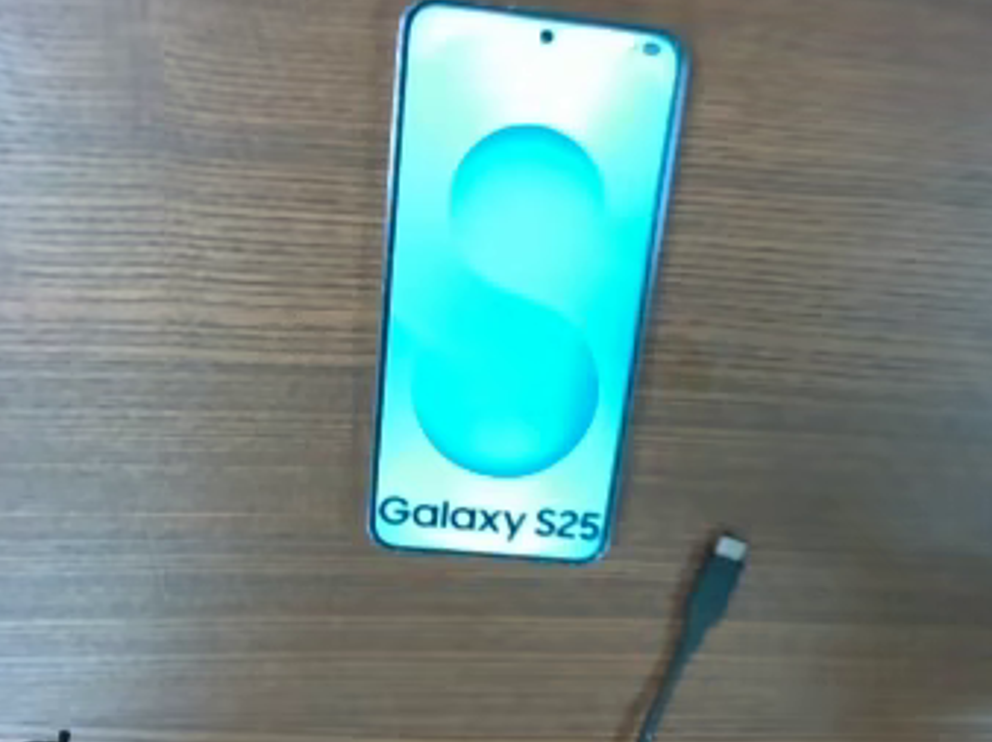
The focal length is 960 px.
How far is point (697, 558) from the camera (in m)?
0.294
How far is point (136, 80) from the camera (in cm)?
23.1
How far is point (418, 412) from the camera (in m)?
0.261
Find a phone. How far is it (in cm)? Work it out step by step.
Pixel: (526, 283)
Opposite edges: (505, 552), (546, 14)
Apparent size = √((546 − 505)² + (552 − 14)²) = 540 px
Physical size ≈ 14.3 cm
Depth = focal length × physical size / apparent size = 960 × 14.3 / 540 = 25.4 cm
